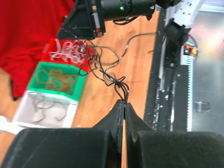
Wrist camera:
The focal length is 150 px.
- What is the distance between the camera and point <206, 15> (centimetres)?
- Roughly 68.6 cm.
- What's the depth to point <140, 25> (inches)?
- Roughly 28.6 in.
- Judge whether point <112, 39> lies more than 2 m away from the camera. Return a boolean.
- False
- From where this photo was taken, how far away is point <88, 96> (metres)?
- Roughly 0.606 m.
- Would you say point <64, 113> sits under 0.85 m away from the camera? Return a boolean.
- True
